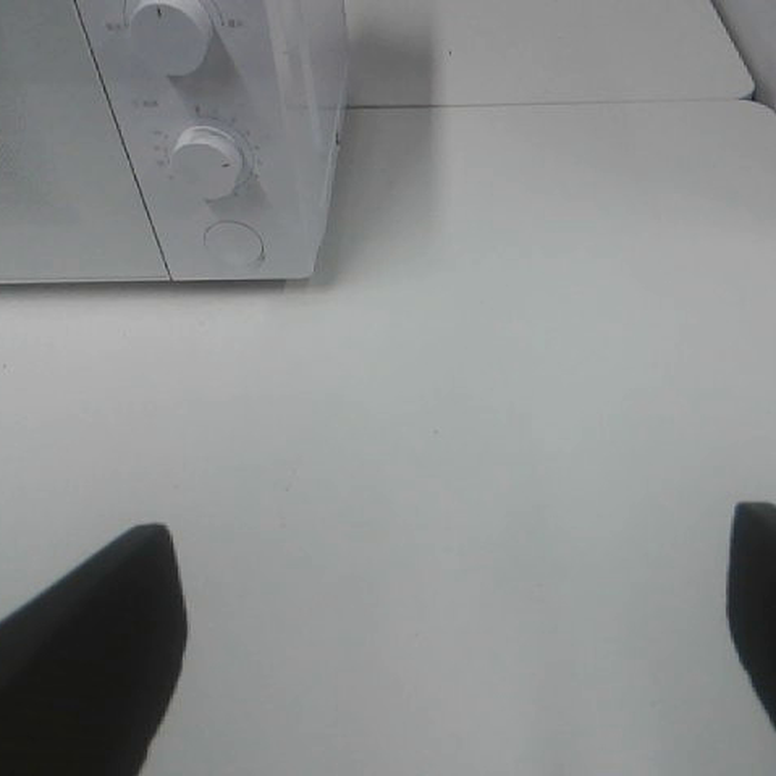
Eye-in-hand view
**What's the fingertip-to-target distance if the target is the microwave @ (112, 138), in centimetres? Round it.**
41cm in a straight line.

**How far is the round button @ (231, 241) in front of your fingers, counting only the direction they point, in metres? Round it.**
Around 0.40m forward.

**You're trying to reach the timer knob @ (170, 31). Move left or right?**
Going by the photo, left.

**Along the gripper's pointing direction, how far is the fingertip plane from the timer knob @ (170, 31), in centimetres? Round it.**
33cm ahead.

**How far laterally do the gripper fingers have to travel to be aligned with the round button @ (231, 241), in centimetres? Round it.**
12cm left.

